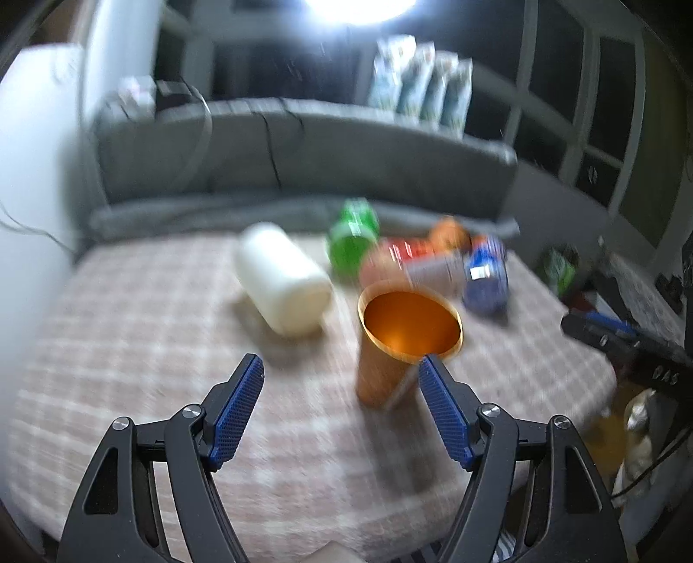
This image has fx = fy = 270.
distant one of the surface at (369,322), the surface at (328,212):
The surface at (328,212)
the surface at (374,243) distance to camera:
12.5 inches
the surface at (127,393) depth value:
6.5 inches
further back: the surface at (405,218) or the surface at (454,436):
The surface at (405,218)
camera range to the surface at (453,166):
17.3 inches
